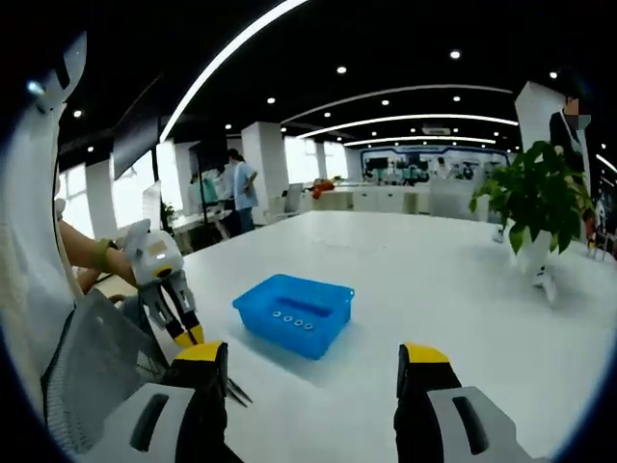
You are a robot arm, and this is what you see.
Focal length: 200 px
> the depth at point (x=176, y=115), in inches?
82.1 in
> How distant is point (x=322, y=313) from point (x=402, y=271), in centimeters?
23.3 cm
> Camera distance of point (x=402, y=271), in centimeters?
44.9 cm
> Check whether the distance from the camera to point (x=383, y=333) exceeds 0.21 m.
yes
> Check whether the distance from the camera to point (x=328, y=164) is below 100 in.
no
